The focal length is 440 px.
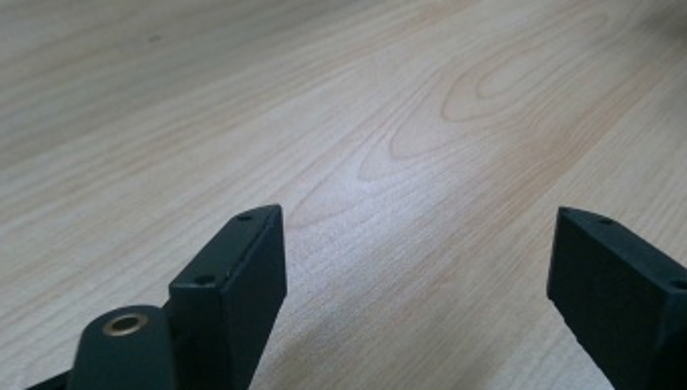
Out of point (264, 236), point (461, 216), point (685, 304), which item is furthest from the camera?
point (461, 216)

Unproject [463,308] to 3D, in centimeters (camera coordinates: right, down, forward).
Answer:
(3.4, 3.2, 12.0)

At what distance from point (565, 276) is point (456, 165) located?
2.73 inches

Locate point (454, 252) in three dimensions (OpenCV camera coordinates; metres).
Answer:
(0.034, 0.018, 0.131)

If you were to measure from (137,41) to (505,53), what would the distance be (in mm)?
155

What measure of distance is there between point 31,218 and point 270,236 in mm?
88

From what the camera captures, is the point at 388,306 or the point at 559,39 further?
the point at 559,39

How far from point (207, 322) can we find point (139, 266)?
0.220 ft

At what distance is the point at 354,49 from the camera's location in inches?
7.37

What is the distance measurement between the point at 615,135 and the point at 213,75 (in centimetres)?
15.9

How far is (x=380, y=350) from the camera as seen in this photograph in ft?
0.368

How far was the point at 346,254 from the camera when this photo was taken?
12.9 cm

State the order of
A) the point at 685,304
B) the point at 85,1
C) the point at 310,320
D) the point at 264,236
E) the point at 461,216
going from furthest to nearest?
the point at 85,1 > the point at 461,216 > the point at 310,320 > the point at 264,236 > the point at 685,304

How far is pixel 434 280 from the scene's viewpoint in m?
0.125

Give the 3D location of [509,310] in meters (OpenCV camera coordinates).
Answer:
(0.048, 0.033, 0.120)

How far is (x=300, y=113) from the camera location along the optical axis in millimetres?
162

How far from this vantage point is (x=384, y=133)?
0.158 meters

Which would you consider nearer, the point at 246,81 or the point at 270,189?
the point at 270,189

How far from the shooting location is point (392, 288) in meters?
0.123

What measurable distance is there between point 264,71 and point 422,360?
123 mm

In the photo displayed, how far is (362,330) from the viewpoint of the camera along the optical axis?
11.5cm

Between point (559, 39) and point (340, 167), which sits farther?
point (559, 39)

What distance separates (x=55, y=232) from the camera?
0.423 feet
